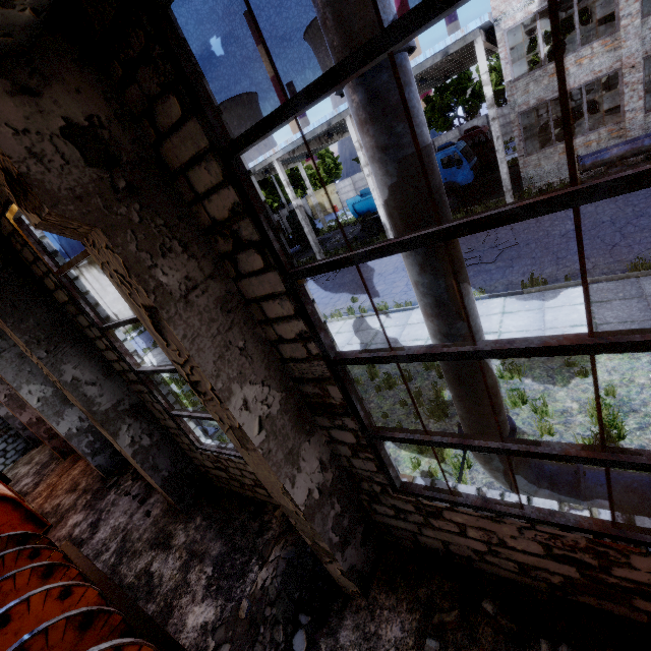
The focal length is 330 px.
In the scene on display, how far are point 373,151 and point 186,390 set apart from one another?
560 inches

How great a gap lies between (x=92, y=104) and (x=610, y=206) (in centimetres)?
1631

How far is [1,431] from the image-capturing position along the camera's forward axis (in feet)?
48.0

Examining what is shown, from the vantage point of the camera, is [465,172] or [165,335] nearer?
[165,335]

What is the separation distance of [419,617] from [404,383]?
5.15 meters

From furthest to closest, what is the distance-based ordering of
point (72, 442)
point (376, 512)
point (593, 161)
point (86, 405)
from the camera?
point (593, 161)
point (72, 442)
point (86, 405)
point (376, 512)

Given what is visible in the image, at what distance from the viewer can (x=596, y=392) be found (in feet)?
20.1

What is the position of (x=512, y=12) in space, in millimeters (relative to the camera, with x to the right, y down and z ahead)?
(8315, -13934, 14500)

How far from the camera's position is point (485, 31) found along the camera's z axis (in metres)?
15.5

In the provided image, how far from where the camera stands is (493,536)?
3.60m

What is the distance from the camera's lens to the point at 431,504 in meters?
3.81

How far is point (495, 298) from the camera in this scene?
10.3 m

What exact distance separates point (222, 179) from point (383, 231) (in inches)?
941

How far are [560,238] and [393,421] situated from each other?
9854 millimetres

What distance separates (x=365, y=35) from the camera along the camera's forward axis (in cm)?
249

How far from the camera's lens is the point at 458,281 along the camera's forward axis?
3.33 metres

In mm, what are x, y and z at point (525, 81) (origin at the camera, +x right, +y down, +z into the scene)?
(9532, -11618, 15523)

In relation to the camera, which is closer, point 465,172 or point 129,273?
point 129,273

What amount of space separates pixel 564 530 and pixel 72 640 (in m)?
5.80

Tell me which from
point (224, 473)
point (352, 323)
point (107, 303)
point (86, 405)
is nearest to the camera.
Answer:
point (86, 405)

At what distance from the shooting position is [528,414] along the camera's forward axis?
632 cm

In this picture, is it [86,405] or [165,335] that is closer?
[165,335]

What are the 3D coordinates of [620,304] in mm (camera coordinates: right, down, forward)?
(7064, -498, 7781)
